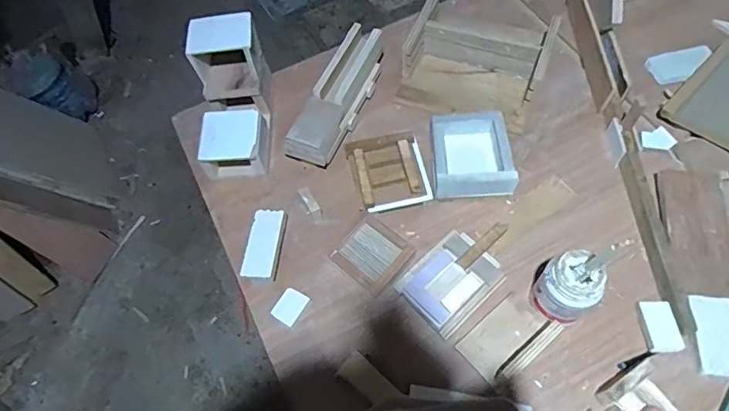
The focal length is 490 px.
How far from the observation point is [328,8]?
202.9cm

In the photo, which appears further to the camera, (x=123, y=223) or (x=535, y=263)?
(x=123, y=223)

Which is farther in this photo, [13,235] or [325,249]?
[13,235]

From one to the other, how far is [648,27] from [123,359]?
5.181ft

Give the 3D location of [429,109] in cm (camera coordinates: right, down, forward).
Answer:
(12.8, -18.8, 96.4)

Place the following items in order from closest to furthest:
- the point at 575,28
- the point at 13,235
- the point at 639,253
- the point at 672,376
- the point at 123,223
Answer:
the point at 672,376 < the point at 639,253 < the point at 575,28 < the point at 13,235 < the point at 123,223

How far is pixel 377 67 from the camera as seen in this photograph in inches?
37.84

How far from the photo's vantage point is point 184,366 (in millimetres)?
1418

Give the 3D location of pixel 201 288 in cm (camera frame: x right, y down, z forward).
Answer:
(-51.3, 26.1, 154.9)

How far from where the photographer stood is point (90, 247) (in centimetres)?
151.8

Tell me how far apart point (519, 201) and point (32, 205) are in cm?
128.8

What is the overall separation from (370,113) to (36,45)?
4.996 feet

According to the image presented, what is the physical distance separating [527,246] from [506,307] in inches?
4.71

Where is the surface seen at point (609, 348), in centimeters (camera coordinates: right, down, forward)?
(36.0, 20.9, 72.4)

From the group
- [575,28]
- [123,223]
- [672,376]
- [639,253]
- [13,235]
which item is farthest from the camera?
[123,223]

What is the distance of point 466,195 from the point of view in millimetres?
832

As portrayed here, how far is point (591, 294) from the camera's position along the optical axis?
0.64 meters

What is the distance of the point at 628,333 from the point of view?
727 mm

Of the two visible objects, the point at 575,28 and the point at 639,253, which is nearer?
the point at 639,253

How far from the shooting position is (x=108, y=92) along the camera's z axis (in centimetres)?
181.7

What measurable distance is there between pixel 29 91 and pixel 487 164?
4.774ft

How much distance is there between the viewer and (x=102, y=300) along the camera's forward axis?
1.48m

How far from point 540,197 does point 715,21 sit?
58.8cm
